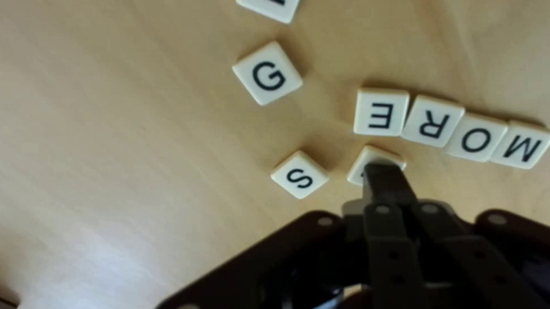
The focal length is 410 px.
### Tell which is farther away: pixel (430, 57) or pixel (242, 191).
Pixel (242, 191)

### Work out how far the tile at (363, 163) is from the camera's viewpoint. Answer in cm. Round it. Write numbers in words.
Seventeen centimetres

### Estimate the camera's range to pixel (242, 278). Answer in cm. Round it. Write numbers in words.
Ten centimetres

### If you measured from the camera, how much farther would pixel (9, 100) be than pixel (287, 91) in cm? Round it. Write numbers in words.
Two centimetres

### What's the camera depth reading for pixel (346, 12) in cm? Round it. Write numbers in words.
Thirteen centimetres

